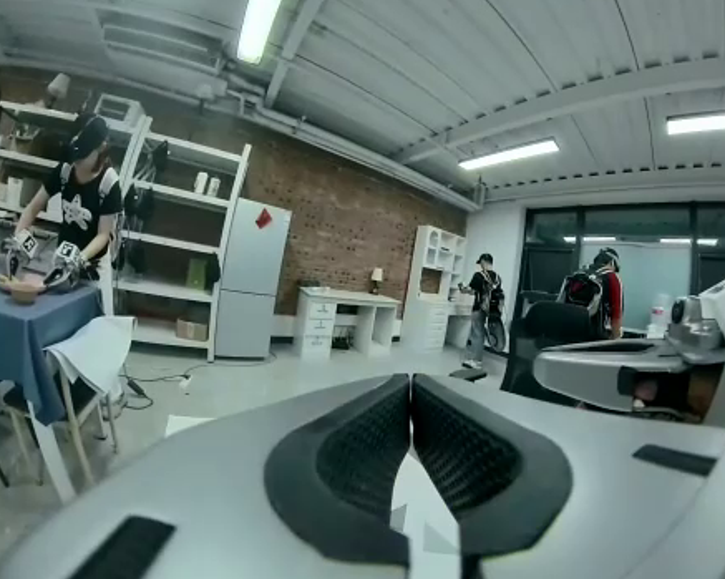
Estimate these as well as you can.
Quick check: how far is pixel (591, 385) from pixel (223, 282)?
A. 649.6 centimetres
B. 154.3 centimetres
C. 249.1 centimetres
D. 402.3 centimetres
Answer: C. 249.1 centimetres
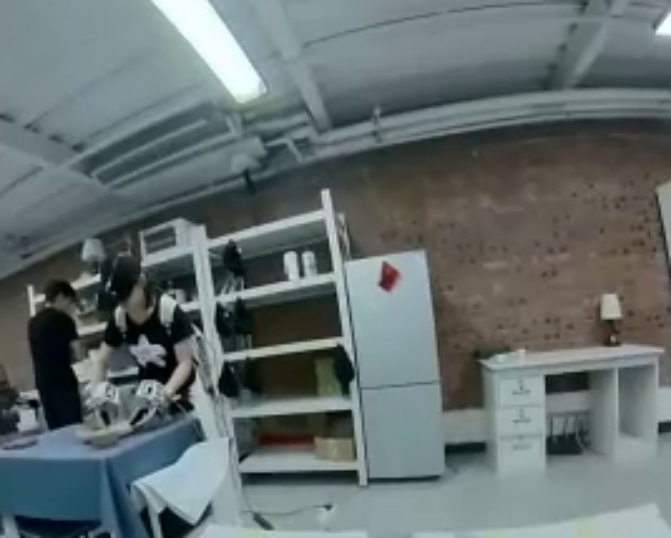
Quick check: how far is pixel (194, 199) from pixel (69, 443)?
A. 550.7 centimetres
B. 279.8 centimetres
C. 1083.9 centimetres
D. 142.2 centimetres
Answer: B. 279.8 centimetres
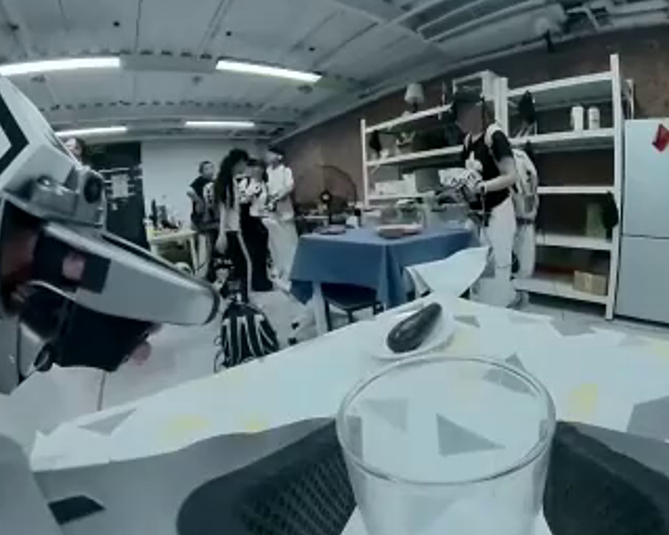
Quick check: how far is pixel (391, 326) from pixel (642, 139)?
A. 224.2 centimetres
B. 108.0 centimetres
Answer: A. 224.2 centimetres
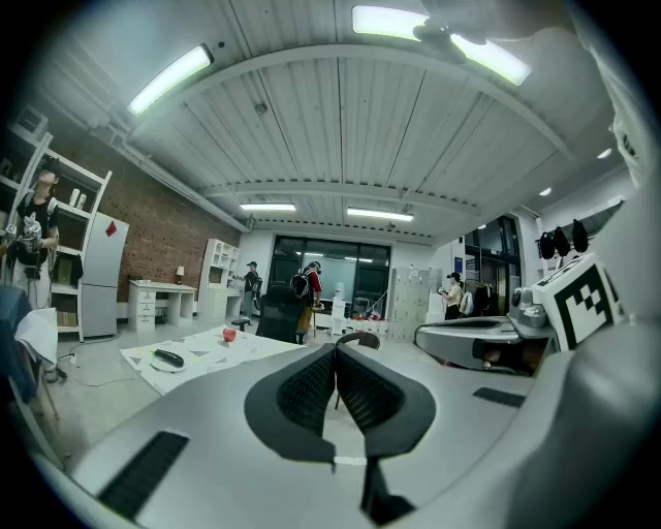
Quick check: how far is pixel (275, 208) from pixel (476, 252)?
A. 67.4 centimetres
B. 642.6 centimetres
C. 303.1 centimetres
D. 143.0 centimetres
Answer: B. 642.6 centimetres
